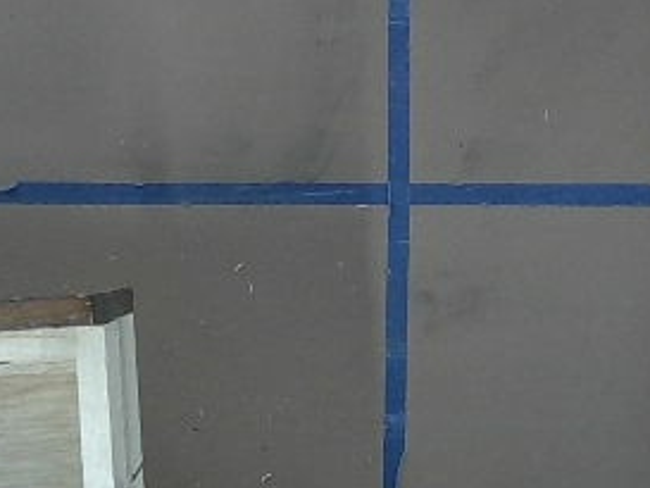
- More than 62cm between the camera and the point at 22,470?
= No
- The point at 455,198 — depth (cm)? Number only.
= 50.2
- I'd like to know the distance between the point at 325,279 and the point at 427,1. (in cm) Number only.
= 13.3
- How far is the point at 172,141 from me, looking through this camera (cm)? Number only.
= 49.7
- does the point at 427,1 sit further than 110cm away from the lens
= No
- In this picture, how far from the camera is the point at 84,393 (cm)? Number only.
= 35.1
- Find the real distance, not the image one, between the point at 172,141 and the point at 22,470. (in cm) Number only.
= 17.8
